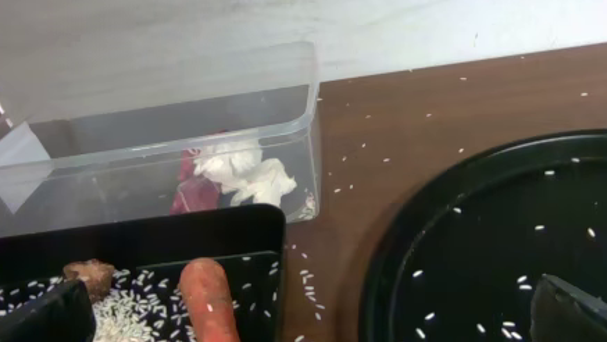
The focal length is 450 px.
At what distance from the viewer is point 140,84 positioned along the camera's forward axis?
65.1cm

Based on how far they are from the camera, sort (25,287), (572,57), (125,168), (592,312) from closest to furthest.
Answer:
1. (592,312)
2. (125,168)
3. (25,287)
4. (572,57)

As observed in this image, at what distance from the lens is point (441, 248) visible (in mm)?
320

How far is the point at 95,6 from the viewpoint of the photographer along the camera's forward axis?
0.589 metres

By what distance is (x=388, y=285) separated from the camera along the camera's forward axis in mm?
296

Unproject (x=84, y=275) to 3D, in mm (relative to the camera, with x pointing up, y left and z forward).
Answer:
(-77, 162, 342)

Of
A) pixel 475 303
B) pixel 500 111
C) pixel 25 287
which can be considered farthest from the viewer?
pixel 500 111

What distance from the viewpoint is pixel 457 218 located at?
13.35 inches

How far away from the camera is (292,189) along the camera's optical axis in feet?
1.153

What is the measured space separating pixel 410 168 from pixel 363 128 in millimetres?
94

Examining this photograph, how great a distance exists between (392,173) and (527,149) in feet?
0.377

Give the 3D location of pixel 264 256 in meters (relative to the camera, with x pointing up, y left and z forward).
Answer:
(-0.065, 0.029, 0.351)

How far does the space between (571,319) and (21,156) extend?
502mm

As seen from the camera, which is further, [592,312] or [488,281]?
[488,281]

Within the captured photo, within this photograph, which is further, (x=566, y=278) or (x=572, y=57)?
(x=572, y=57)

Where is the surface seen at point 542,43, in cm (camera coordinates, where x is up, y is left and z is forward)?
(16.6, -31.3, 56.9)

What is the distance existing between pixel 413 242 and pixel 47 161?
275mm

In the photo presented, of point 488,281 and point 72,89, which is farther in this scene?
point 72,89

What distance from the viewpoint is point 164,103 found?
19.88 inches

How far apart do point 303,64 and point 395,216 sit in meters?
0.206

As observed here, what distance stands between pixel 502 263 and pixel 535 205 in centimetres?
6.7

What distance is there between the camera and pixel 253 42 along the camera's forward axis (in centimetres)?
60.0

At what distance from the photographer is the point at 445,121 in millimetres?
467
